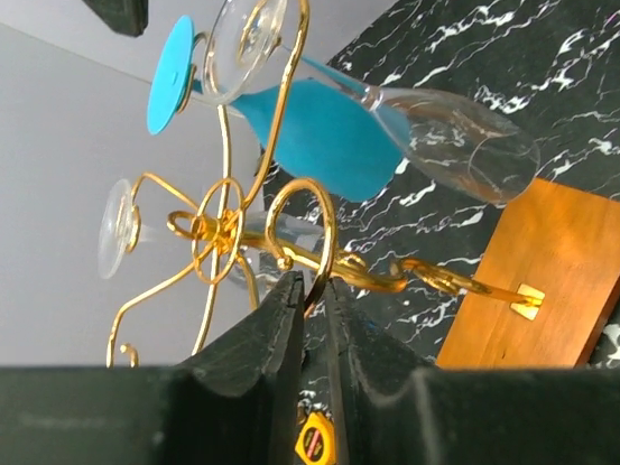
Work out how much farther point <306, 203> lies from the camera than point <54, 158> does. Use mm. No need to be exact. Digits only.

100

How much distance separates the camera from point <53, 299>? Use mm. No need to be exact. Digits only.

576

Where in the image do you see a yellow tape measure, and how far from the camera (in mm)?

<316, 443>, 598 mm

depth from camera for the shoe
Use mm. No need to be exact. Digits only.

no shoe in this image

